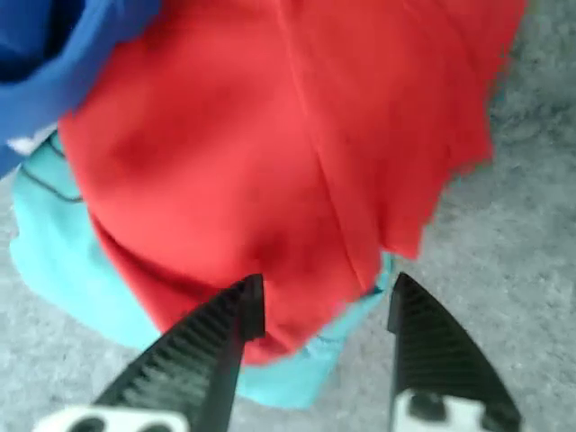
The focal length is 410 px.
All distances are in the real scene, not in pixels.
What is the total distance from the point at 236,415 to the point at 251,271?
0.440 feet

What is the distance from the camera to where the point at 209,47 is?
0.407 feet

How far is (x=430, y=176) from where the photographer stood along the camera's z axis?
14.9cm

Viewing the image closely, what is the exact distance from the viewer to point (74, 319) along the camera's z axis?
230mm

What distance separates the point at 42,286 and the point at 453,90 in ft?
0.624

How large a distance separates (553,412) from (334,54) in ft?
0.605

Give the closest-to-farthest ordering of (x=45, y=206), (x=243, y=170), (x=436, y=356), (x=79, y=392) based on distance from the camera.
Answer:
(x=436, y=356)
(x=243, y=170)
(x=45, y=206)
(x=79, y=392)

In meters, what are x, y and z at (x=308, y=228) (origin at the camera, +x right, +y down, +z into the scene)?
(0.007, 0.003, 0.121)

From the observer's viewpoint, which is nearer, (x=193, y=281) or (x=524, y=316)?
(x=193, y=281)

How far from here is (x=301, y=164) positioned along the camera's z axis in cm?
11.7

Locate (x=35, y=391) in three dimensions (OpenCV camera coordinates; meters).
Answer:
(-0.153, 0.106, 0.248)

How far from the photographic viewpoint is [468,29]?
0.499 ft

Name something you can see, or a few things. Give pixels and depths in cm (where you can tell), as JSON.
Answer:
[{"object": "blue shirt", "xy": [63, 46]}, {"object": "red shirt", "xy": [271, 153], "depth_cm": 11.7}, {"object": "teal shirt", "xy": [54, 261], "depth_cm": 17.4}]

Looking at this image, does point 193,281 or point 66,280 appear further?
point 66,280

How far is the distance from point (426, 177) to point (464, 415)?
0.295ft

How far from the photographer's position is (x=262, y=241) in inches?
4.78

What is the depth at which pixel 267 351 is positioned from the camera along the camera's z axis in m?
0.127

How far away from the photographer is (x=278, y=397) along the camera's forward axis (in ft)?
0.616
